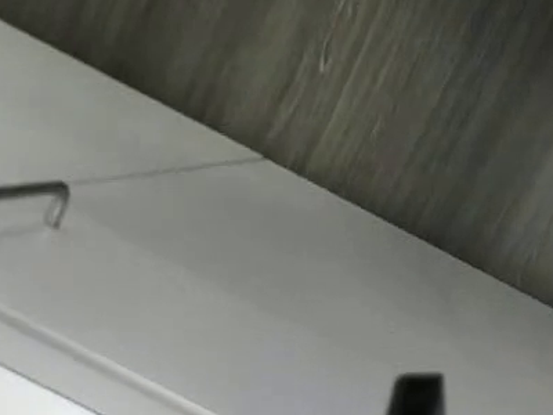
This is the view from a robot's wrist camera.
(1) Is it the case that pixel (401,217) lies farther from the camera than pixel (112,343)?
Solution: yes
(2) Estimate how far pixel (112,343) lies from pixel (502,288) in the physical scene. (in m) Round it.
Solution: about 0.7 meters
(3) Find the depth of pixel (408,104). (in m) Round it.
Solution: about 1.3 meters
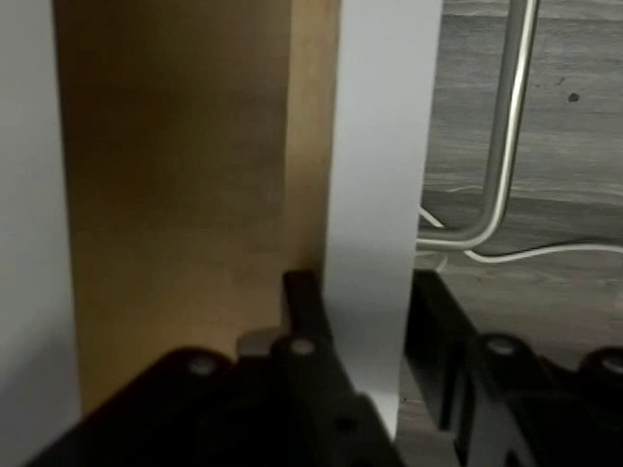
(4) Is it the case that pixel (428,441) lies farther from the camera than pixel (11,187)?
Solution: yes
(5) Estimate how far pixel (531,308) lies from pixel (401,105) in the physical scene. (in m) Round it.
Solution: about 1.0 meters
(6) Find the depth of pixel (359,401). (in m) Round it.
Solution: about 0.1 meters
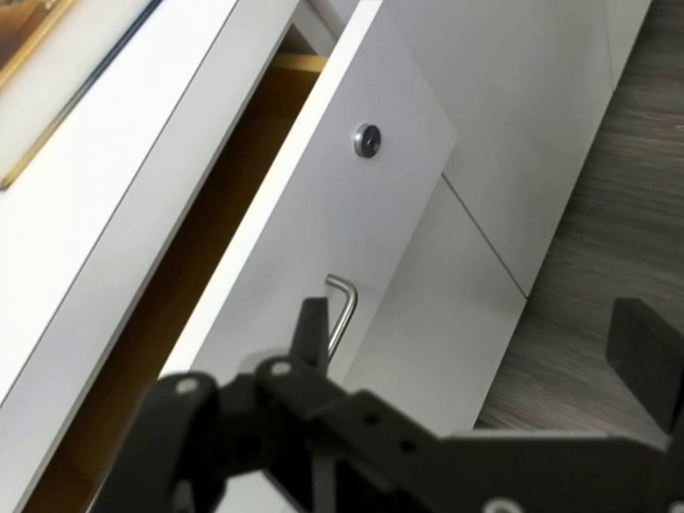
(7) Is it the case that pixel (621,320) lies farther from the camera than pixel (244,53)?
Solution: no
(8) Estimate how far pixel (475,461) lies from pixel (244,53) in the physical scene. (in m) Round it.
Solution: about 0.3 meters
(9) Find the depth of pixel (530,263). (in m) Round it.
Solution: about 0.9 meters
